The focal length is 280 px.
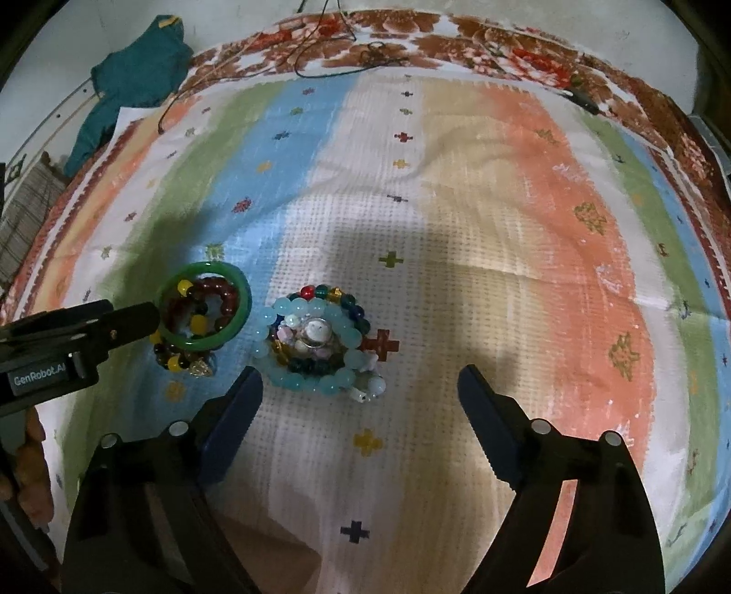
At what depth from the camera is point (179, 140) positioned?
319 mm

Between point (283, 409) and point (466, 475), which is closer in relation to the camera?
point (466, 475)

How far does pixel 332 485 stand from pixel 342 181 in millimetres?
227

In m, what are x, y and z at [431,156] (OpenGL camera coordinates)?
(0.063, 0.135, -0.237)

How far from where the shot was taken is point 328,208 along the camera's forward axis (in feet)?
0.69

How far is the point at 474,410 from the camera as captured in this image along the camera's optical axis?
0.10 metres

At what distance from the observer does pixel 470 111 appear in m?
0.28

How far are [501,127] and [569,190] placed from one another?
117 millimetres

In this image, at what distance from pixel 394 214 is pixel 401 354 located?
0.341 ft

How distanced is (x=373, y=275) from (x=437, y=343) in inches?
2.38

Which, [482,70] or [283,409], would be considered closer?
[283,409]

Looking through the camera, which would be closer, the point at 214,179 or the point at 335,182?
the point at 335,182

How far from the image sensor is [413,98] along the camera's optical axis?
0.30 m

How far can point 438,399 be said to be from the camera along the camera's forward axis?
14.7cm

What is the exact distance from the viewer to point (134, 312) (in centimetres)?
11.0

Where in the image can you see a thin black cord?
[310,76]

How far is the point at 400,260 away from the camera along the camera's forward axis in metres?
0.19

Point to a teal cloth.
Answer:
(132, 73)

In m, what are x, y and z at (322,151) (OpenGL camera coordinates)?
(-0.043, 0.149, -0.256)
